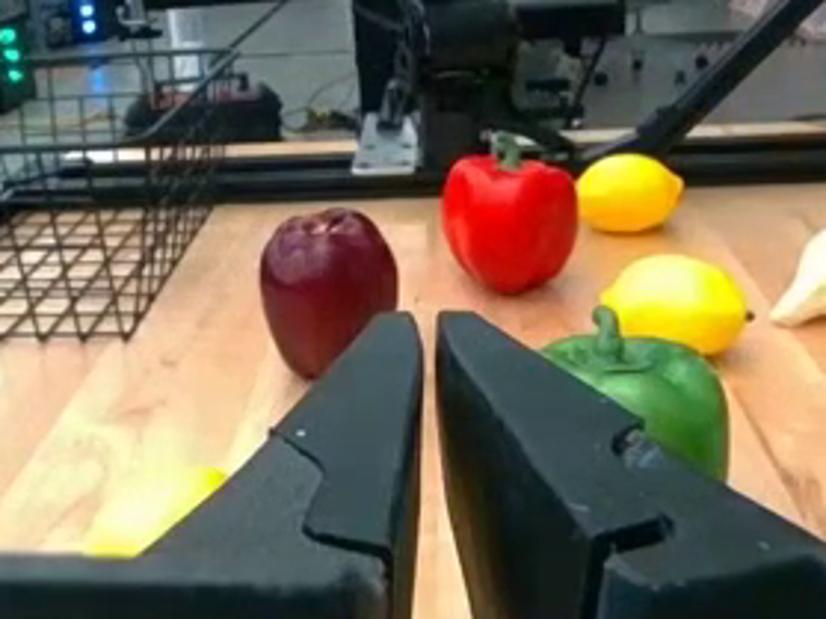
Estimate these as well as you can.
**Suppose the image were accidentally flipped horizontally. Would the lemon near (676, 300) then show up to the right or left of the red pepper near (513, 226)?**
Left

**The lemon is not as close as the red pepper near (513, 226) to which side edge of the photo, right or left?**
Left

